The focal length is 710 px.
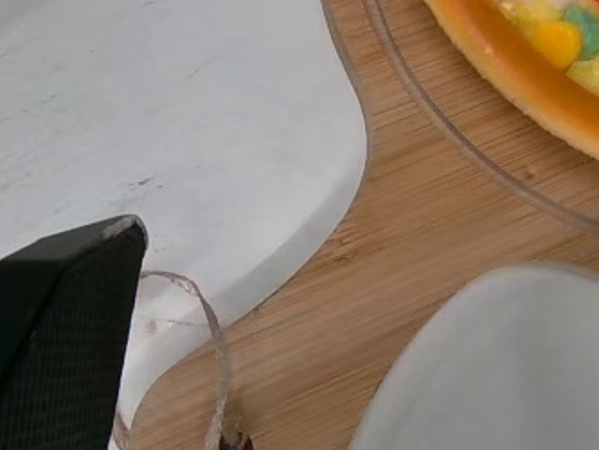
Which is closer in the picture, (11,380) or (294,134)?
(11,380)

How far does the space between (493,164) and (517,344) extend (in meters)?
0.044

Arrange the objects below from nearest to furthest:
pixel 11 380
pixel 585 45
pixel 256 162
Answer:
pixel 11 380, pixel 585 45, pixel 256 162

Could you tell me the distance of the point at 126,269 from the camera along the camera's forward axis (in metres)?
0.098

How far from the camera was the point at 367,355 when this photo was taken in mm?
161

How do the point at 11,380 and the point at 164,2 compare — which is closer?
the point at 11,380

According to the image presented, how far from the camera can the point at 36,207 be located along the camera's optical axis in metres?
0.175

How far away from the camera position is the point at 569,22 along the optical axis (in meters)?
0.152

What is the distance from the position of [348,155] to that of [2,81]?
0.294 ft

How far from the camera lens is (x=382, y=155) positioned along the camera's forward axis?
172 mm

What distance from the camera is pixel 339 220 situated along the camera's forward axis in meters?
0.177

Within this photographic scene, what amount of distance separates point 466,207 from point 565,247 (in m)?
0.025

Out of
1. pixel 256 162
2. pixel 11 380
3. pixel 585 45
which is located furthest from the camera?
pixel 256 162

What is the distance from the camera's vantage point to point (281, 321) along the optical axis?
16.4 centimetres

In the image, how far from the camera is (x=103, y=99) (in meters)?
0.180

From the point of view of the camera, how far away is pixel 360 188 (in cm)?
17.1

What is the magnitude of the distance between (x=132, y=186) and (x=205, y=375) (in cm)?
5.0

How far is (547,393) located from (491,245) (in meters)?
0.038

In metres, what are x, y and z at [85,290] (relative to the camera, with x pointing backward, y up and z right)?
(-0.081, -0.007, -0.024)

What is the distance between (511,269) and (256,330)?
0.061 m

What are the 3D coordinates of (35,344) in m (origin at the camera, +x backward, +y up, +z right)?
(-0.068, -0.011, -0.024)

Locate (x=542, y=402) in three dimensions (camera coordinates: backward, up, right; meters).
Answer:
(-0.169, -0.042, 0.058)

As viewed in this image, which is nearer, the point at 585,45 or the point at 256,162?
the point at 585,45
